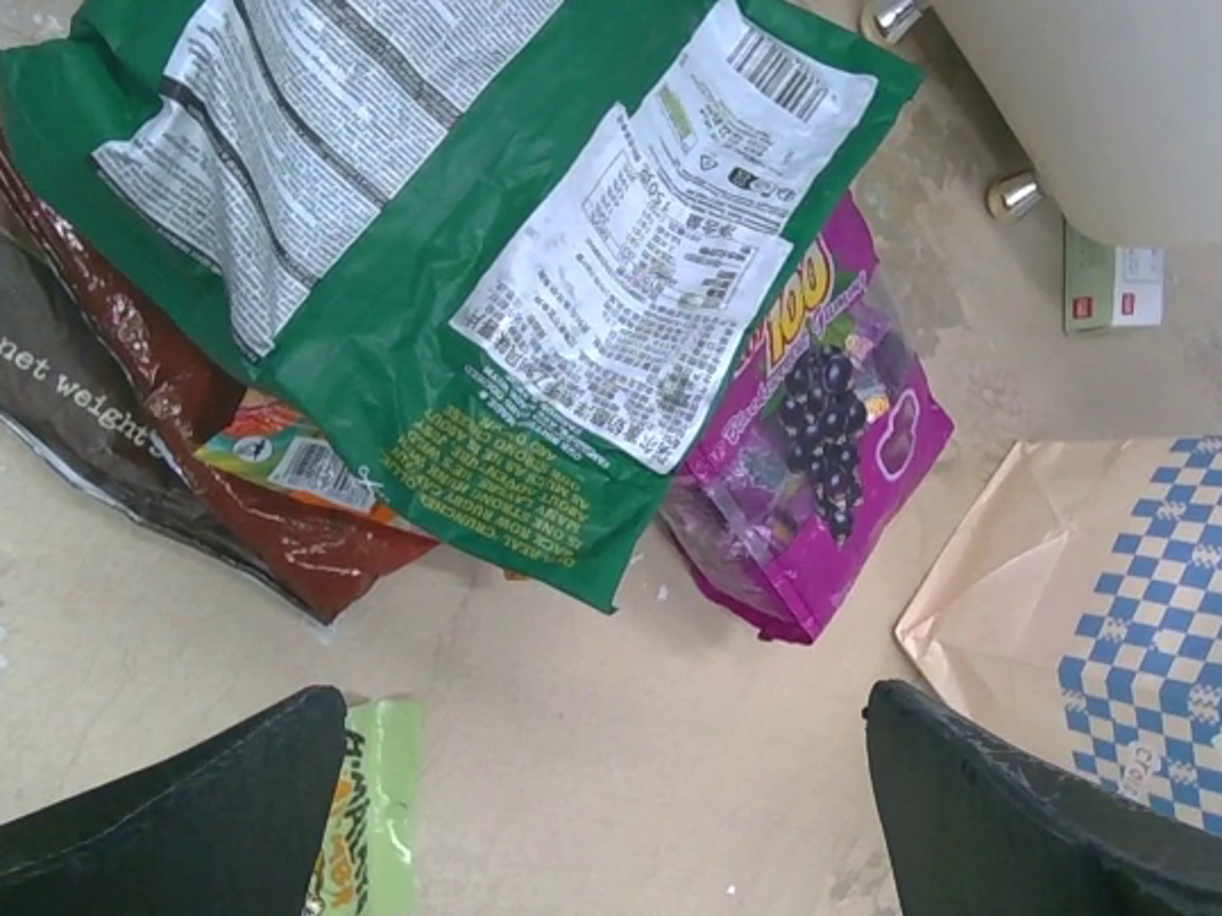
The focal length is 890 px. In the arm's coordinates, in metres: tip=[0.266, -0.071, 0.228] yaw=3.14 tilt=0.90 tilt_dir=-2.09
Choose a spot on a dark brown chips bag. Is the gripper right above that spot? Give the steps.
Dark brown chips bag: pixel (53, 386)
Spot straight below the gripper: (335, 582)
Offset right in the image ≈ -0.082 m
Offset up in the image ≈ 0.064 m
Image right, in the arm's axes = (cos(yaw), sin(yaw)) = (cos(3.14), sin(3.14)) = (-1.000, 0.002)
Image up, in the arm's axes = (-sin(yaw), cos(yaw)) = (-0.002, -1.000)
Move = offset right × image right + offset up × image up = -0.082 × (-1.000, 0.002) + 0.064 × (-0.002, -1.000) = (0.082, -0.064) m
New position = tip + move = (0.266, -0.071) + (0.082, -0.064) = (0.348, -0.135) m
Distance to move = √(0.082² + (-0.064)²) = 0.104 m
Lined up (within 0.02 m)? 0.104 ≥ 0.02, so no
